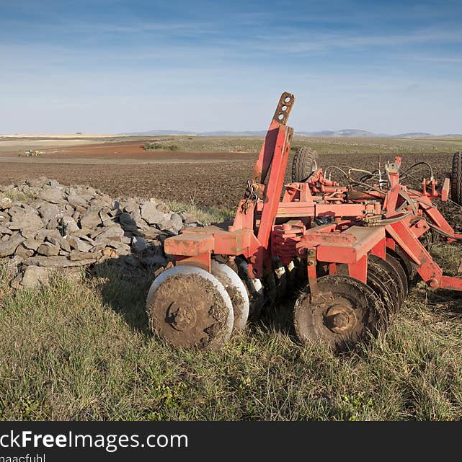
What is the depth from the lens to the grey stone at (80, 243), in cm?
708.6
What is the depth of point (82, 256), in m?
6.814
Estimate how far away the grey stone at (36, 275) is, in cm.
618.0
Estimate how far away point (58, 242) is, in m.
7.023
